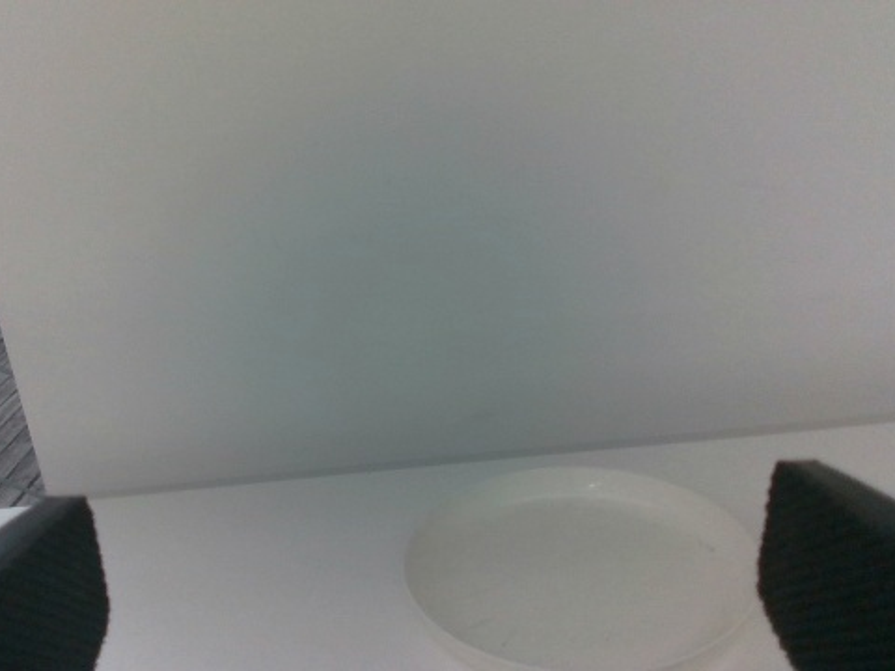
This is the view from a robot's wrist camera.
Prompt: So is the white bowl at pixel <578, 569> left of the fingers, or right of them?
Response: The white bowl at pixel <578, 569>? right.

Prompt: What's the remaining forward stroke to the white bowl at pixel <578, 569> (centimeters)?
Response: 29.2 cm from the fingertips.

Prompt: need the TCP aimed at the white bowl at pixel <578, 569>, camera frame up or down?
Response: Move the hand down.

